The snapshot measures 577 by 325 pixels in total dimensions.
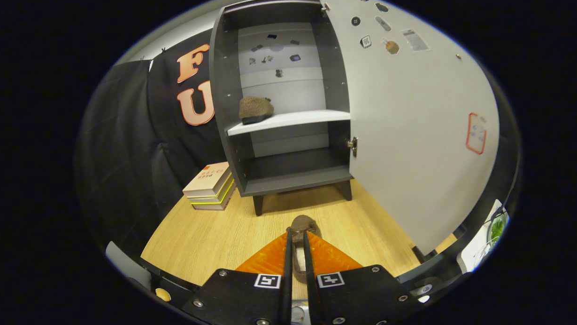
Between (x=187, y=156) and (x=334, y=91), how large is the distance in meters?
0.993

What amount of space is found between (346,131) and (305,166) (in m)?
0.186

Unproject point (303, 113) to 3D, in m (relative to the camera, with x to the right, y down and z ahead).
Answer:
(0.048, -0.186, 0.485)

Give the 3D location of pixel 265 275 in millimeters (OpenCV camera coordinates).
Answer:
(-13, 67, 59)

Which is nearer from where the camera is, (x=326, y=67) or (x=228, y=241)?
(x=228, y=241)

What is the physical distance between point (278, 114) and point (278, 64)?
0.882 ft

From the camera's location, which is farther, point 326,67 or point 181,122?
point 181,122

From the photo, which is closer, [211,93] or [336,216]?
[211,93]

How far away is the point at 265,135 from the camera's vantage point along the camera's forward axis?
0.639 metres

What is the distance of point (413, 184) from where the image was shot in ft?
0.596

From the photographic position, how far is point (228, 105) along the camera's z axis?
0.381m

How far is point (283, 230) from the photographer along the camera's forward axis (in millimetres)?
393

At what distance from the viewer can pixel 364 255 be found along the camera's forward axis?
10.23 inches

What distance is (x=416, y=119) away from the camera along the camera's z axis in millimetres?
153

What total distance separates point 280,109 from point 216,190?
1.455 ft

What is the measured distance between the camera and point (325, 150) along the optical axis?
2.068 feet

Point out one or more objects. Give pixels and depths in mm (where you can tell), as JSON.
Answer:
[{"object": "shoe cabinet", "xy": [276, 104]}, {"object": "brown shoe", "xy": [301, 249]}, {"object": "white shelf", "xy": [299, 119], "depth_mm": 355}, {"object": "wooden floor", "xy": [201, 240], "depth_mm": 375}]

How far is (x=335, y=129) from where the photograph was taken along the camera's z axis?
1.722 ft
